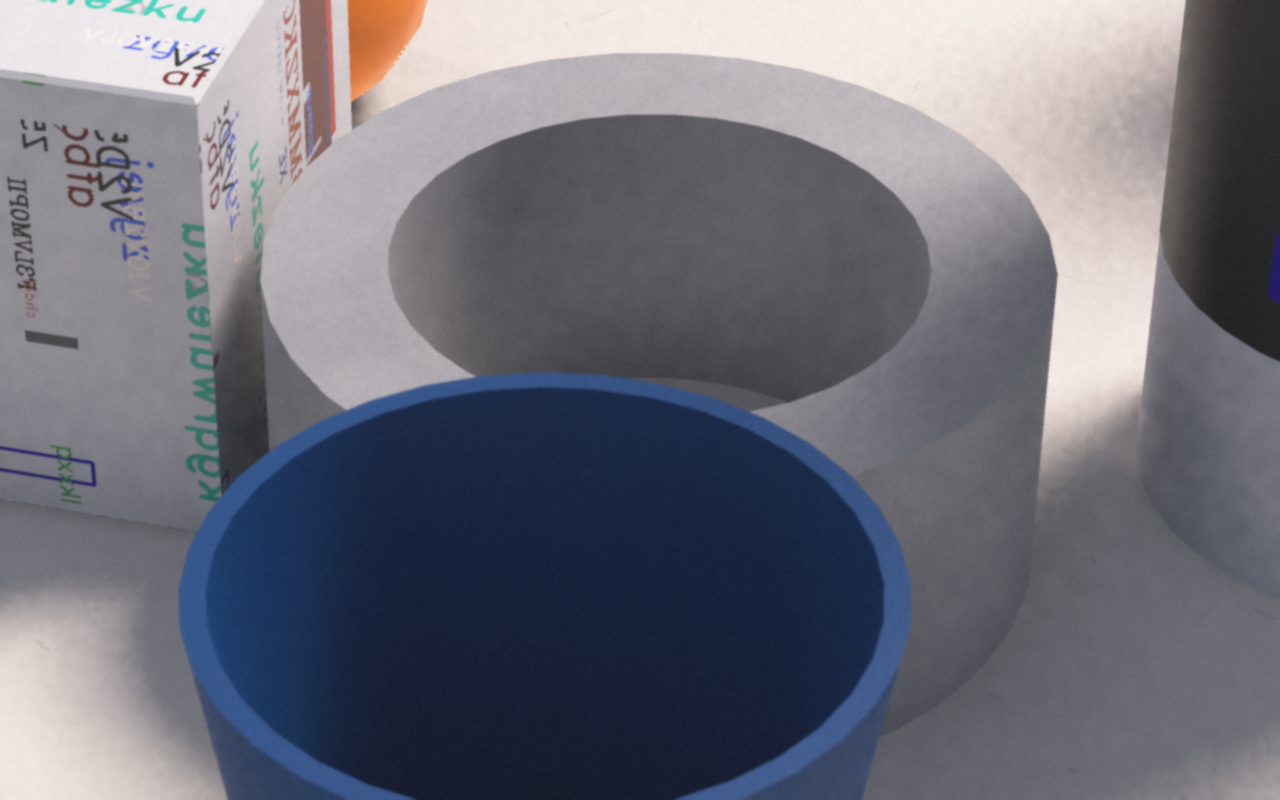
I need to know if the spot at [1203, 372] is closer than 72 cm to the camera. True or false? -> true
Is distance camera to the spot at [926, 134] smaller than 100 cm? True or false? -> true
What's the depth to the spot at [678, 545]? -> roughly 46.8 cm
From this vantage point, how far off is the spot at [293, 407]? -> roughly 52.4 cm
